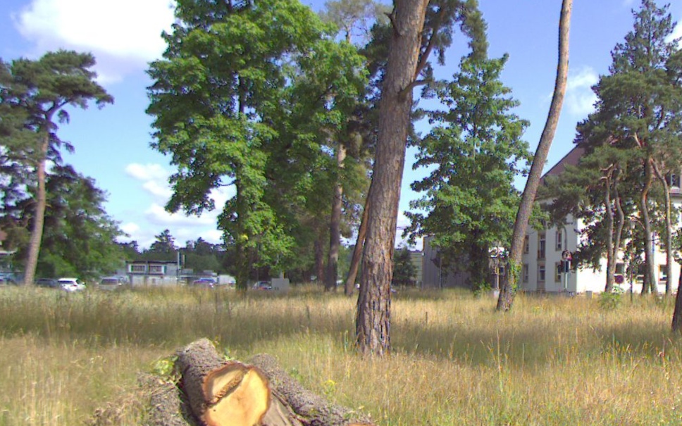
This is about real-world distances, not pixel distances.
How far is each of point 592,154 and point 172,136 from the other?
1067 inches

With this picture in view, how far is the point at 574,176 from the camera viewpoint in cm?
4555

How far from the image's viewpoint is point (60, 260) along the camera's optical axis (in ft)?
198

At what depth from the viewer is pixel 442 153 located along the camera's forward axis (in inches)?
1468

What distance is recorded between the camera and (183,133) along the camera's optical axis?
34.1 metres

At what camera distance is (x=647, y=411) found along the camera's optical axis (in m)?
5.25

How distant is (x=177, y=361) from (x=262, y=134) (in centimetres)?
2870

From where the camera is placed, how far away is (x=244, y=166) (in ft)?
108

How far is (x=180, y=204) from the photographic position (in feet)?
118

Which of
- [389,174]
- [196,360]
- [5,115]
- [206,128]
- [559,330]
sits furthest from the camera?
[5,115]

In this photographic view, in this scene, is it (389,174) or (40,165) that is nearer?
(389,174)

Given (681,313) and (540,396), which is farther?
(681,313)

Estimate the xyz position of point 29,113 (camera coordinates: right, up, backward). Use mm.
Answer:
(-16089, 4845, -40001)

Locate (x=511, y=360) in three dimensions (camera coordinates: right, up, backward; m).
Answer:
(2.07, -1.73, -8.16)

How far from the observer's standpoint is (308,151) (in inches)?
1388

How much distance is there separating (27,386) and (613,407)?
14.9ft

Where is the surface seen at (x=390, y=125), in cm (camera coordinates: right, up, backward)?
(69, 111, -942)

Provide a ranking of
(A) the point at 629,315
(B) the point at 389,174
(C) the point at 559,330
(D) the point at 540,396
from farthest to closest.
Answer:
1. (A) the point at 629,315
2. (C) the point at 559,330
3. (B) the point at 389,174
4. (D) the point at 540,396

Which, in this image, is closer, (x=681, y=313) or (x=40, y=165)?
(x=681, y=313)

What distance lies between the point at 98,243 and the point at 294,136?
35084mm

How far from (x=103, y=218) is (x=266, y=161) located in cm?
3595

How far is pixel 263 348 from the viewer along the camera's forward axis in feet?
25.8

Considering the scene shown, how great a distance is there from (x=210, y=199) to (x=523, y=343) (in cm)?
2788
